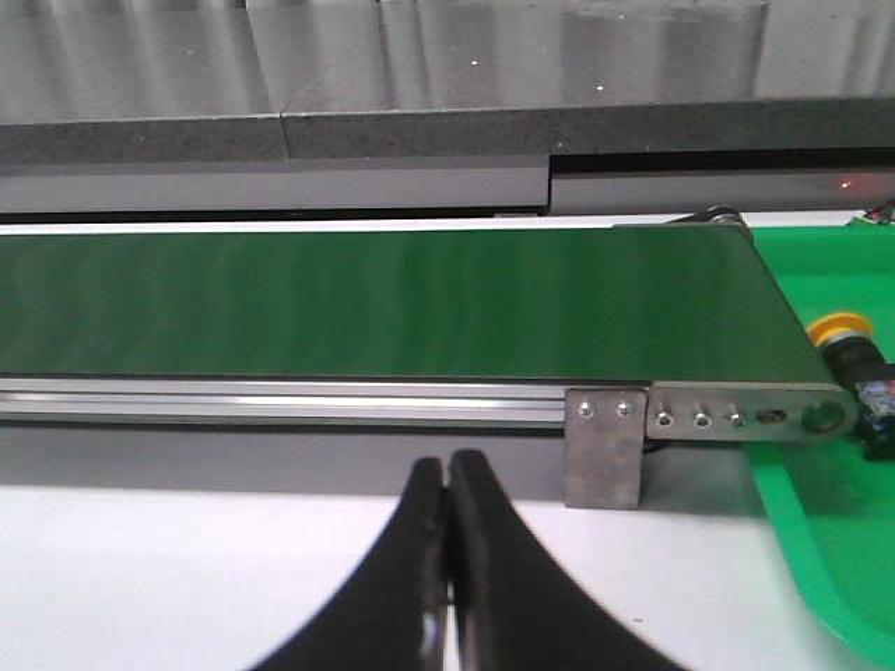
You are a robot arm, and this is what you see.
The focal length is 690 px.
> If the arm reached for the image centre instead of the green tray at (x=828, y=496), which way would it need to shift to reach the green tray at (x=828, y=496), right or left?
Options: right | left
right
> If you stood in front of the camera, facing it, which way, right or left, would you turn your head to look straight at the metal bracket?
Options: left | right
left
